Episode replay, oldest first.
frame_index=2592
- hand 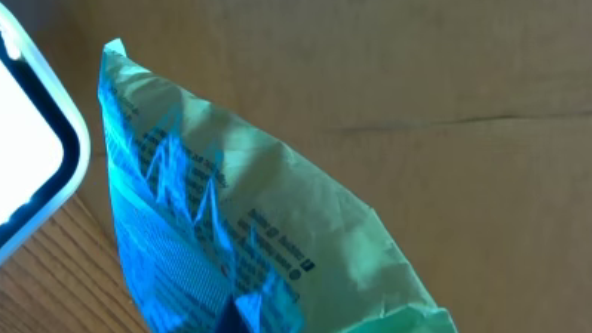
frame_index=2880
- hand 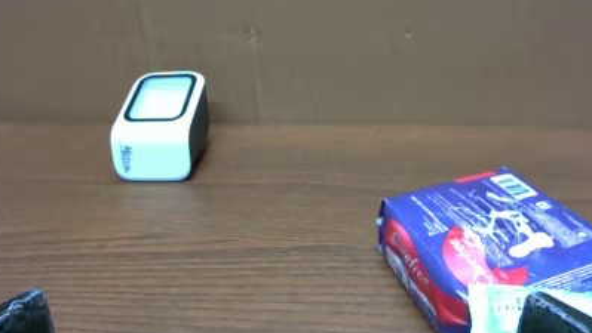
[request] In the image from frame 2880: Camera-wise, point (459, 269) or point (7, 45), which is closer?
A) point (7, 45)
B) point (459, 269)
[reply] B) point (459, 269)
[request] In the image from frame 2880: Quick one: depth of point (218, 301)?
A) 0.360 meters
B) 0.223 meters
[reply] A) 0.360 meters
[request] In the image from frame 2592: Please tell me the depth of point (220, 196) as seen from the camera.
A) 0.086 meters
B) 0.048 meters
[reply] A) 0.086 meters
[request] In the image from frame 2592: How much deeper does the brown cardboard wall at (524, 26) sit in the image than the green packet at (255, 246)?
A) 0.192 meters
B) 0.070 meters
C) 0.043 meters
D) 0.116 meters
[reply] D) 0.116 meters
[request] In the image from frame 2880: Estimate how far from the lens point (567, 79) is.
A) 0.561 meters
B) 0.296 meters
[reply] A) 0.561 meters
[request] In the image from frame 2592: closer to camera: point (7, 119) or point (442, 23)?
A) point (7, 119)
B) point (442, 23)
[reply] A) point (7, 119)
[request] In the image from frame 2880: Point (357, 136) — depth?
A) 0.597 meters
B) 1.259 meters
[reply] A) 0.597 meters
